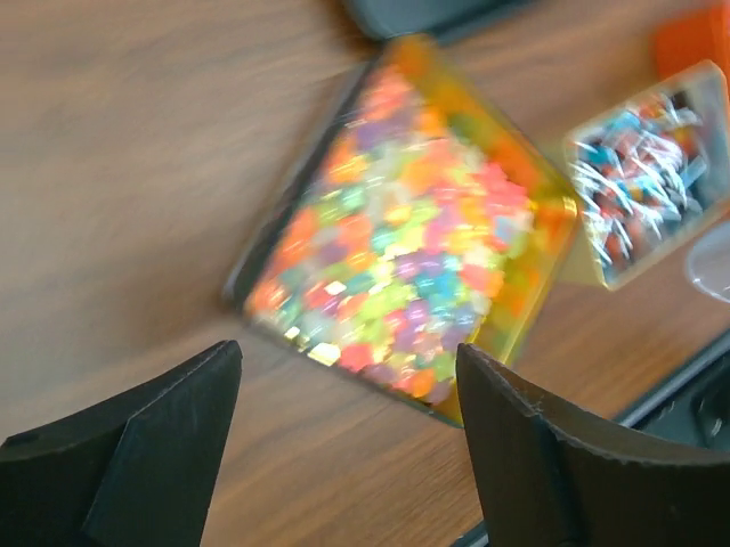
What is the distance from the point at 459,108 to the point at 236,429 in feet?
0.761

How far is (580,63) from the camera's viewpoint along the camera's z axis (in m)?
0.353

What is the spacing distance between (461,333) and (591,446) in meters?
0.242

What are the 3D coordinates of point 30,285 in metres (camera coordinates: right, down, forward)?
(-0.159, 0.004, 0.205)

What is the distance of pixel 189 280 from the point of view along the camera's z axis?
0.236 metres

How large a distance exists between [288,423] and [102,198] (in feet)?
0.525

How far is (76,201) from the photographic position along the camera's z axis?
0.210 metres

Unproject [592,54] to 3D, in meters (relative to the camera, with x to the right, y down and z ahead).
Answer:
(0.179, -0.182, 0.358)

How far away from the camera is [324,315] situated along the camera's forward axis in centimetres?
26.3

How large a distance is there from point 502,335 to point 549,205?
99 mm

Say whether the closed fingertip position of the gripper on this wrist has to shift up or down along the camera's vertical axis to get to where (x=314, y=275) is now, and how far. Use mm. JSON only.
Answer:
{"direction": "up", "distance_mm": 26}

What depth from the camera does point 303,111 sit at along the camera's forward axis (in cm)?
25.5

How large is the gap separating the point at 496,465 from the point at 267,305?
0.173 m

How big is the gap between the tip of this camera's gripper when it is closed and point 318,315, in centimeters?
11.5

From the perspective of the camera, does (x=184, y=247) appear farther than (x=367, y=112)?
No

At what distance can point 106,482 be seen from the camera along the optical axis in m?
0.070

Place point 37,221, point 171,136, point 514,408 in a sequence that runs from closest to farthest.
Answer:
point 514,408 → point 37,221 → point 171,136

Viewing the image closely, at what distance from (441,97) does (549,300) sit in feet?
0.619

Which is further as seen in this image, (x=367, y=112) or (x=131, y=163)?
(x=367, y=112)

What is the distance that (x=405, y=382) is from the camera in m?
0.291

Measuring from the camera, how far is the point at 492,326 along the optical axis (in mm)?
305

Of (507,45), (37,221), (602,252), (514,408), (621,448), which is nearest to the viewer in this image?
(621,448)

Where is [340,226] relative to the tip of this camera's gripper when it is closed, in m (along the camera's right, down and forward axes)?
(-0.011, -0.054, 0.113)

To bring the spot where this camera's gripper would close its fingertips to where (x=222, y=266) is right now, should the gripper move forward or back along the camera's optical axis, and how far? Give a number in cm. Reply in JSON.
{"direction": "forward", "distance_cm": 9.5}

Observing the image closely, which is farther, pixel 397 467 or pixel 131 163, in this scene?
pixel 397 467

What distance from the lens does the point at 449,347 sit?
0.305 m

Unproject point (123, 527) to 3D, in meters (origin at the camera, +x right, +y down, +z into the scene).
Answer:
(-0.043, 0.043, 0.076)
